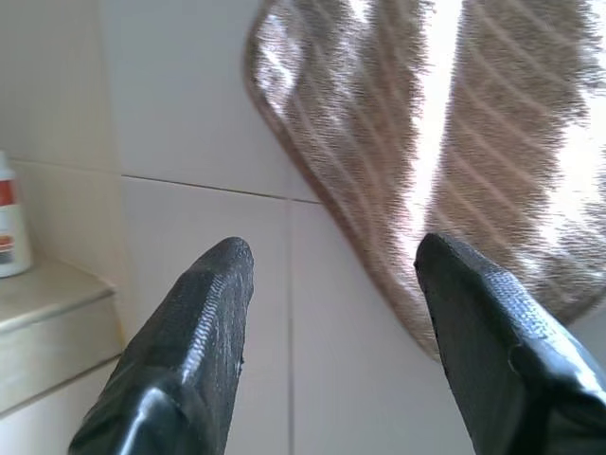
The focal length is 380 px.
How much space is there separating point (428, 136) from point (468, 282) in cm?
11.4

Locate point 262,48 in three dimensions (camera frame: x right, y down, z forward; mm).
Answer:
(-20, -87, 192)

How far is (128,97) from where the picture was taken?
31.8 cm

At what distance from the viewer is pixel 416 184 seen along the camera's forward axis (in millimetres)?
173

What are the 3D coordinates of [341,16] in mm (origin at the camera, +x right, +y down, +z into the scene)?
(19, -98, 182)

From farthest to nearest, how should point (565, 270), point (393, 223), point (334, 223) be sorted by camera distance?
point (334, 223)
point (393, 223)
point (565, 270)

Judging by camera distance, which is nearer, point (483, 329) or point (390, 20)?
point (483, 329)

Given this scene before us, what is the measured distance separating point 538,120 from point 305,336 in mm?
176

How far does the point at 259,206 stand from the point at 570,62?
175 millimetres

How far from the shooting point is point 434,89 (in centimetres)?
17.1

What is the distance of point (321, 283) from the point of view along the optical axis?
232 mm

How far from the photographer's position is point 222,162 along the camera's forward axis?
0.26 meters

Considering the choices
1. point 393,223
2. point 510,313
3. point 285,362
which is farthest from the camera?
point 285,362

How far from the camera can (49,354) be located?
34.8 centimetres

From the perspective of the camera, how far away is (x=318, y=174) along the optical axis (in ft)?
0.64

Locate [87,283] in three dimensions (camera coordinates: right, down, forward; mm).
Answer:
(-225, 65, 400)

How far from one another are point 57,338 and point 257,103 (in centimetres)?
30.4

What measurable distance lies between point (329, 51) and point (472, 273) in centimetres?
14.8

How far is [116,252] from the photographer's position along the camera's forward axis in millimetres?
380

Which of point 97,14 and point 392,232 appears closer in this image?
point 392,232

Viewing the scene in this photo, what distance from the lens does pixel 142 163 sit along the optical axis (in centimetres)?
32.3

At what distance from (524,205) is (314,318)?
137 millimetres

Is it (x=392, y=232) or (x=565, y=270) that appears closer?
(x=565, y=270)
